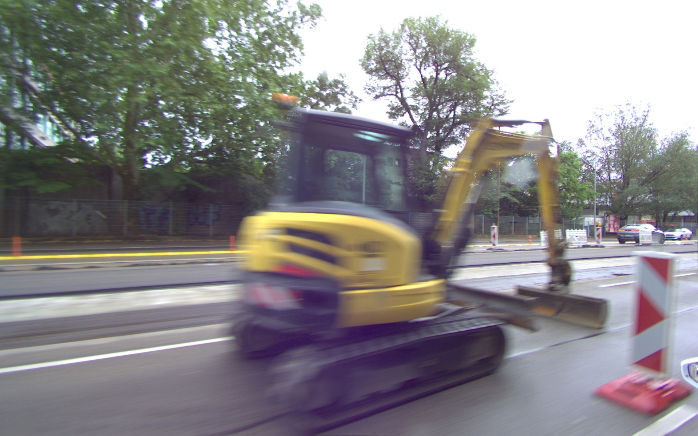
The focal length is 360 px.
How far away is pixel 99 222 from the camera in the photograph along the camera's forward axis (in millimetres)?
24226

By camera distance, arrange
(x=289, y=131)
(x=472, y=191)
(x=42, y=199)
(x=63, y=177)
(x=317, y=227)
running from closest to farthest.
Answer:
(x=317, y=227)
(x=289, y=131)
(x=472, y=191)
(x=63, y=177)
(x=42, y=199)

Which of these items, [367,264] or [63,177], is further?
[63,177]

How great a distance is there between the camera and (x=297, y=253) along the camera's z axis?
9.74 feet

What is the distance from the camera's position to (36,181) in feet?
60.4

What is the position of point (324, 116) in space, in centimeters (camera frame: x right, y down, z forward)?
(-26, -97, 346)

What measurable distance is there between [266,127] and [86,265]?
28.7ft

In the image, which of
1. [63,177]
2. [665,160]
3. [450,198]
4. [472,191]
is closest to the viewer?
[450,198]

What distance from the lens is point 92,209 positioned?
24245 mm

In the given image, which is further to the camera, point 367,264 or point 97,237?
point 97,237

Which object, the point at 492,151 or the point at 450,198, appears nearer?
the point at 450,198

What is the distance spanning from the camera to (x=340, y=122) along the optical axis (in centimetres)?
354

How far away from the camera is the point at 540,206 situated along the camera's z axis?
5713 millimetres

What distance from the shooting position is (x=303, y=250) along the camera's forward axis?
2.96 meters

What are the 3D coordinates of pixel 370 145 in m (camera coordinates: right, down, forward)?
(0.24, -0.89, 4.40)

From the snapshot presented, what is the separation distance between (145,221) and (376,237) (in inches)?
1127

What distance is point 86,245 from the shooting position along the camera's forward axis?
1809 cm

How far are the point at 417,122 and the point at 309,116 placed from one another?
1.08 metres

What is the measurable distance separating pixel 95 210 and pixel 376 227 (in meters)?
27.5

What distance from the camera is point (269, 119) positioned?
3.45 m

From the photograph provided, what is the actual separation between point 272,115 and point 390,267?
1.84 meters

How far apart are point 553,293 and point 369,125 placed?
468cm

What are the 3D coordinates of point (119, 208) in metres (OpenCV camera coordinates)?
(-16.36, -0.84, 25.18)
